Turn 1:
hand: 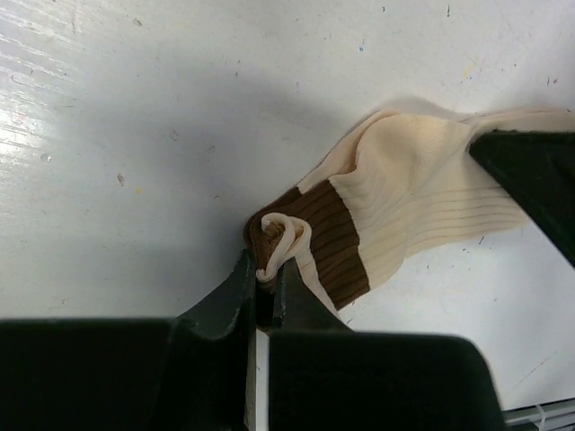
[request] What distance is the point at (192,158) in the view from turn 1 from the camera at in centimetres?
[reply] 13.2
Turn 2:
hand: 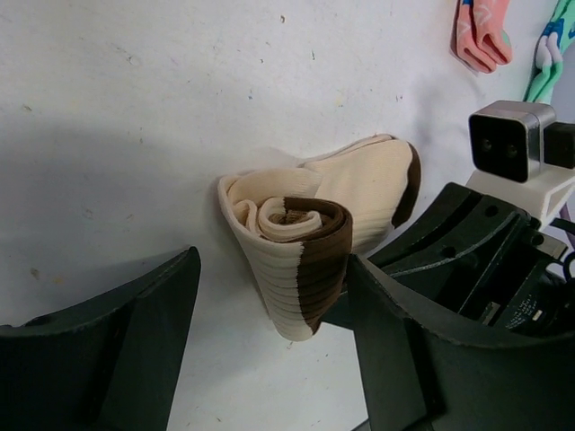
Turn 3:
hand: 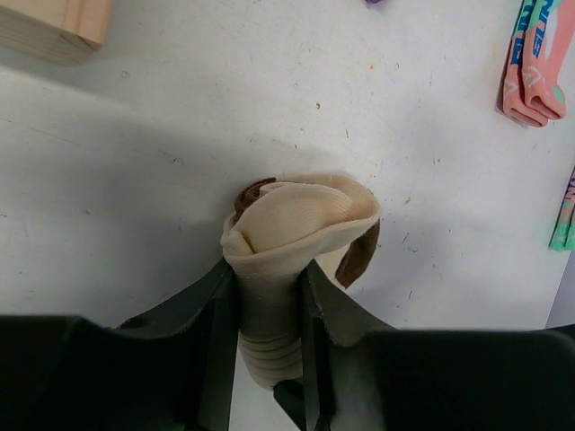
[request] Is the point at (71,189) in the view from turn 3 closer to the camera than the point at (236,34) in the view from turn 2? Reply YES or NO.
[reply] YES
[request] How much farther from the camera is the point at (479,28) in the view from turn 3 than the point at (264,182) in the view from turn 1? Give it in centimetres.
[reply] 9.3
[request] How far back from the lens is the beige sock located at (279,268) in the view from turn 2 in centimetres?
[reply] 14.2
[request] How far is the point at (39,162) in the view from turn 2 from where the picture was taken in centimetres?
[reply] 10.6
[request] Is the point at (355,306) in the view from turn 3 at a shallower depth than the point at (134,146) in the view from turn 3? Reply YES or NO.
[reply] YES
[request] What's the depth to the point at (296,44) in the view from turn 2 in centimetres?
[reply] 16.9
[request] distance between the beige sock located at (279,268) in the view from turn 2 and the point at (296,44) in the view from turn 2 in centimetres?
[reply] 10.8
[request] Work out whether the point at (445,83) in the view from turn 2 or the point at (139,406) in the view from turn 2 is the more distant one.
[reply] point at (445,83) in the view from turn 2
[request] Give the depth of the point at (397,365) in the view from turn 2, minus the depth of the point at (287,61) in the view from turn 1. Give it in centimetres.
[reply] -5.0
